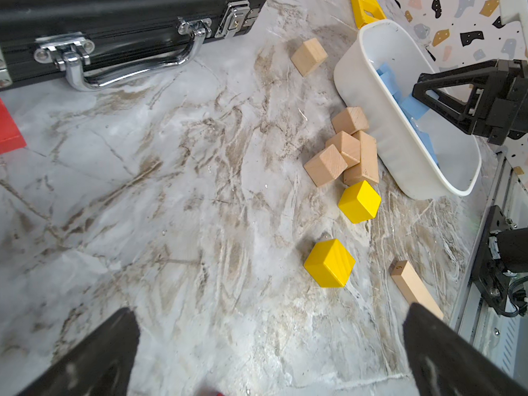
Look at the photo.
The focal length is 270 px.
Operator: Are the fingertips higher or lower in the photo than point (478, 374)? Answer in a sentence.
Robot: The fingertips are higher in the photo.
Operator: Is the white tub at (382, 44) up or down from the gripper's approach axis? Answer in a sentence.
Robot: In the tool frame, pointing straight at the white tub at (382, 44) requires the gripper to move up.
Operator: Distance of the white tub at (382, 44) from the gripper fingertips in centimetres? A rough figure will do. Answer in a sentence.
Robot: From the end effector fingertips to the white tub at (382, 44) it is 44 cm.
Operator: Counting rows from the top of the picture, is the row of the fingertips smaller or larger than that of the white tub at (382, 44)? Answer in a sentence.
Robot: The row number is larger for the fingertips.
